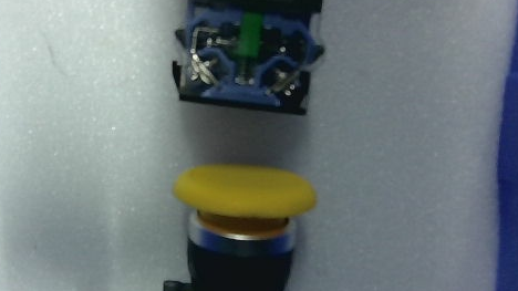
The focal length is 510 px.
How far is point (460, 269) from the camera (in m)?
0.165
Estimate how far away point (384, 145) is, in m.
0.159
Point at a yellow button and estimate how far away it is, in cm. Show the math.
Position in the image: (251, 191)
Endpoints: (174, 191), (314, 191)
Apparent span = 314 − 174 = 140 px
Physical span ≈ 4.1 cm
Depth = focal length × physical span / apparent span = 510 × 4.1 / 140 = 14.9 cm
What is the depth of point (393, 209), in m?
0.162
